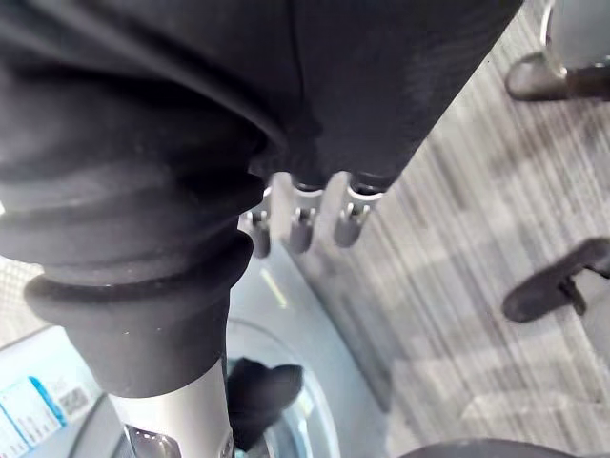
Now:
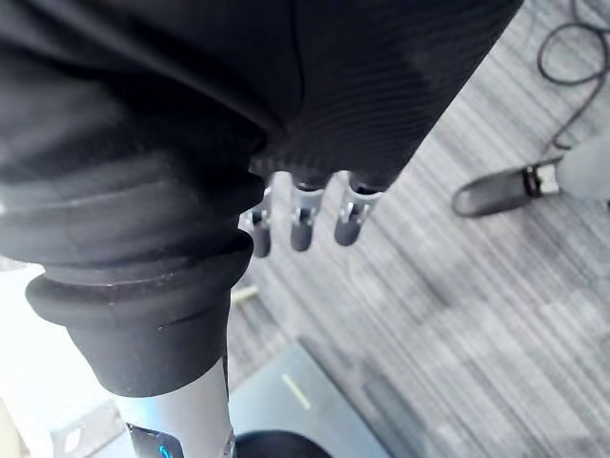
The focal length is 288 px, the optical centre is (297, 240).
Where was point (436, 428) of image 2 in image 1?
[408, 345]
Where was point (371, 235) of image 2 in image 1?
hidden
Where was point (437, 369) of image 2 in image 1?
[426, 286]
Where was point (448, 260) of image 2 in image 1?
[478, 157]
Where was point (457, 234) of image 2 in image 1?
[498, 123]
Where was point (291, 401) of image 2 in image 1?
[266, 306]
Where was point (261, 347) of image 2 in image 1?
hidden
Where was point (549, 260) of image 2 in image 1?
[596, 164]
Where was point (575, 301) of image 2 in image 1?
[606, 216]
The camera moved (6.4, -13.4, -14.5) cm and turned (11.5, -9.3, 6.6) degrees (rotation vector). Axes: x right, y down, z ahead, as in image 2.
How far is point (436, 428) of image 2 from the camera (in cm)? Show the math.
Same point in image 1: (408, 345)
Lens distortion: small
Corrected for the turn = (408, 345) rotated by (-11.5, 9.3, -6.6) degrees = (499, 410)
Shift in x = 499 - 436 = 63 px
Pixels from centre = 499 - 297 = 202 px
Depth = (focal length · move right - pixels from centre · move ahead) / shift = (288 · 6.4 - 202 · (-14.5)) / 63 = (1843.2 - (-2929)) / 63 = 4772.2 / 63 = 75.7 cm
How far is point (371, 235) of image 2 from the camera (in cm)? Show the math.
Same point in image 1: hidden, so can't triangulate
Depth ≈ 71.0 cm
